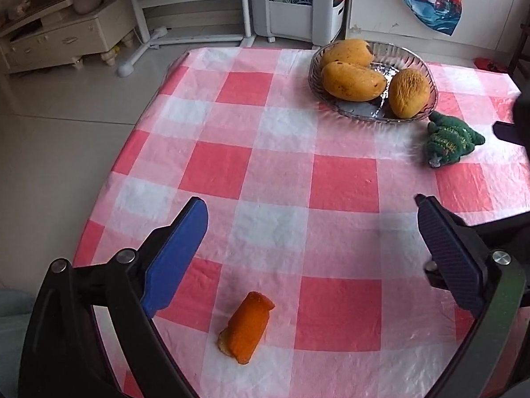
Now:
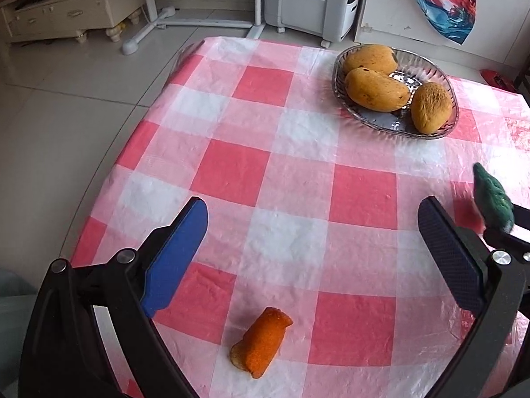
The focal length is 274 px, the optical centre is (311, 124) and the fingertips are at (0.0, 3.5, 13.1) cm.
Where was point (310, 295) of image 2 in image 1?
[294, 280]
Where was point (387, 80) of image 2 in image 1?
[361, 70]
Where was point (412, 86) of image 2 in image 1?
[390, 75]
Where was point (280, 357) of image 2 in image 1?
[266, 343]
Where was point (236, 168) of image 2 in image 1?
[221, 165]
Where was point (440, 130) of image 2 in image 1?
[419, 114]
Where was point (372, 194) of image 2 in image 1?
[352, 180]
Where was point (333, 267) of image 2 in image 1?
[315, 252]
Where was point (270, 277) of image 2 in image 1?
[254, 264]
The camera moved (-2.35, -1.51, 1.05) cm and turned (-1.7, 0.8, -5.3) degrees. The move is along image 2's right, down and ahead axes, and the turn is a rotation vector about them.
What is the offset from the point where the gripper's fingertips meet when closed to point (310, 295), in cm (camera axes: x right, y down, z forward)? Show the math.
Same point in image 1: (294, 280)
Lens distortion: too large to triangulate
Estimated depth: about 16.0 cm
Right of the camera: about 0.0 cm
Down from the camera: about 11.7 cm
From the fingertips = (right, down, depth) - fingertips = (0.0, 11.7, 16.0) - (0.0, 3.5, 13.1) = (0.0, 8.2, 2.9) cm
Would the fingertips close on that exact spot? no
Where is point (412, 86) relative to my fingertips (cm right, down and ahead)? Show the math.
Same point in image 1: (390, 75)
Lens distortion: too large to triangulate
Estimated depth: about 31.2 cm
Right of the camera: about 12.2 cm
Down from the camera: about -4.6 cm
From the fingertips = (right, down, depth) - fingertips = (12.2, -4.6, 31.2) - (0.0, 3.5, 13.1) = (12.2, -8.1, 18.1) cm
Would the fingertips close on that exact spot? no
